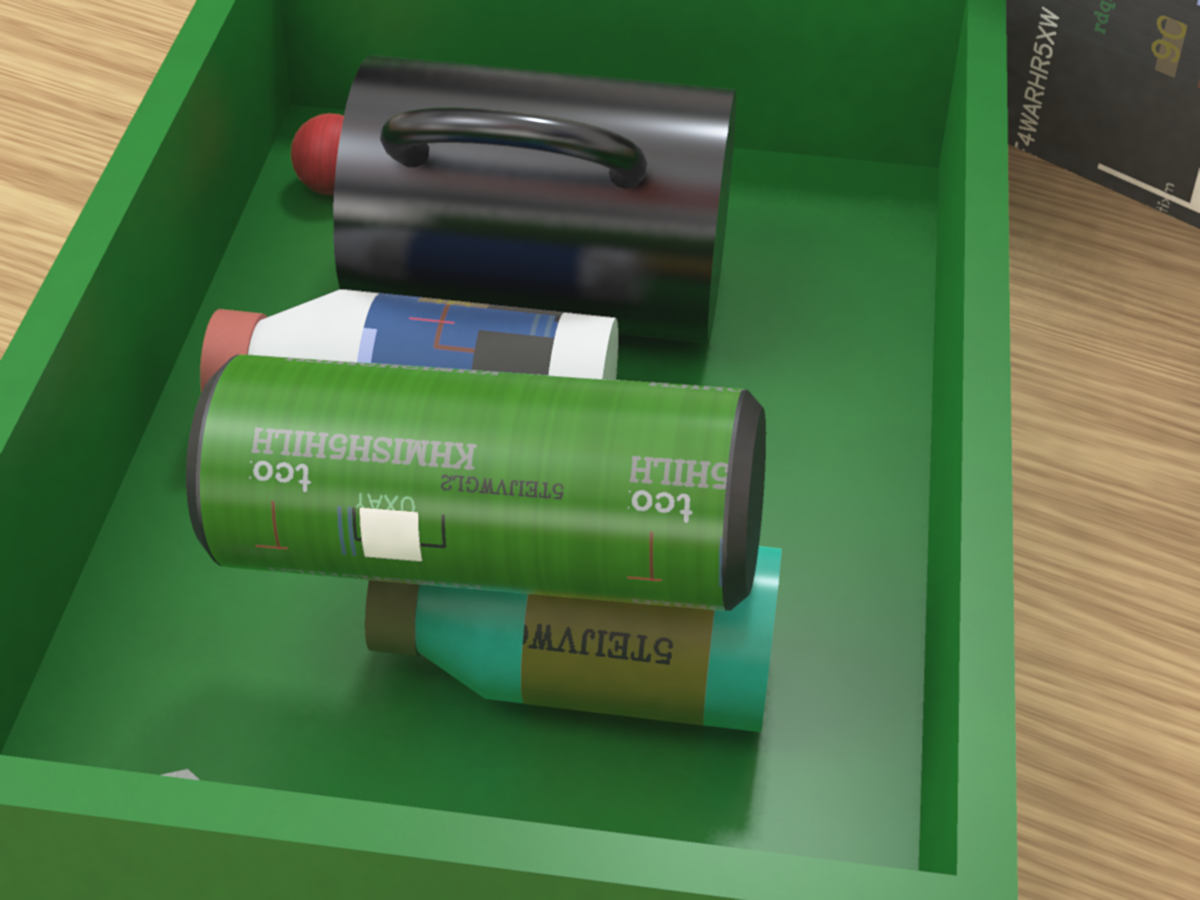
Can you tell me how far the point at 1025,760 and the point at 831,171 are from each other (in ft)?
0.856

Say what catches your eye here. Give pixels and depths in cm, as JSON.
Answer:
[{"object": "can", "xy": [480, 480], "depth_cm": 47.0}]

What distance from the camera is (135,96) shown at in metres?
0.752

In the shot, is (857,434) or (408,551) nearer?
(408,551)

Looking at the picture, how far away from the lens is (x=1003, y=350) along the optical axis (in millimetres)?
540

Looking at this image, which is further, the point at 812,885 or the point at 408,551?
the point at 408,551

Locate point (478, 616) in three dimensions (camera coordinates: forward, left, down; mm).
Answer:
(511, 30, 42)

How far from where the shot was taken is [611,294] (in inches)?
24.05

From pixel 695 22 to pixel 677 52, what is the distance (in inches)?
0.54

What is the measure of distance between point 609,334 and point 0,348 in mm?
205

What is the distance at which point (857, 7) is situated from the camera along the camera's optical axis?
2.249ft

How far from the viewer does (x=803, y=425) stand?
0.624 m

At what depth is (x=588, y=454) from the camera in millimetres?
467

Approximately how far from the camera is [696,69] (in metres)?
0.711

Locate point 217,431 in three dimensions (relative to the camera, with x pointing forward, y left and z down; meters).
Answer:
(0.481, 0.090, -0.004)

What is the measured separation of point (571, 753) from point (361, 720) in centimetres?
5.6

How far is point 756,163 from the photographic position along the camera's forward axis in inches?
28.50

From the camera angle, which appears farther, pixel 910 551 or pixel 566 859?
pixel 910 551
